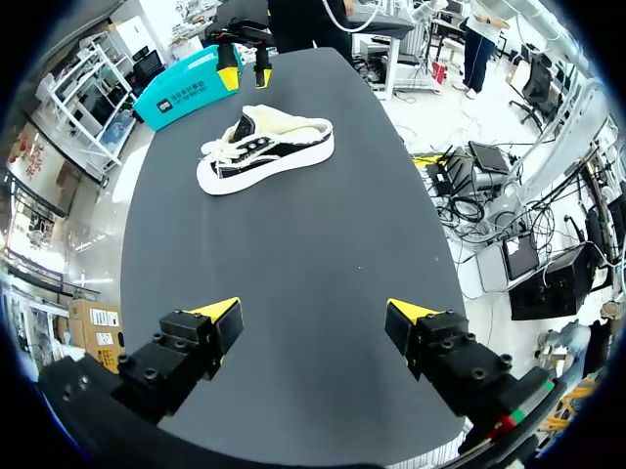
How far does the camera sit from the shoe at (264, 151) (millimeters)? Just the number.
305
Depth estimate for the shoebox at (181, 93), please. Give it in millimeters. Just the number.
416
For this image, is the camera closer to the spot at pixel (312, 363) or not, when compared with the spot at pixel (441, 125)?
yes
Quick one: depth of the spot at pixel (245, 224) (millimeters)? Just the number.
329
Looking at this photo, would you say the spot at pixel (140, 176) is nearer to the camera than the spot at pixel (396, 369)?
no
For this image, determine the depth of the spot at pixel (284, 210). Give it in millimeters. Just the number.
329
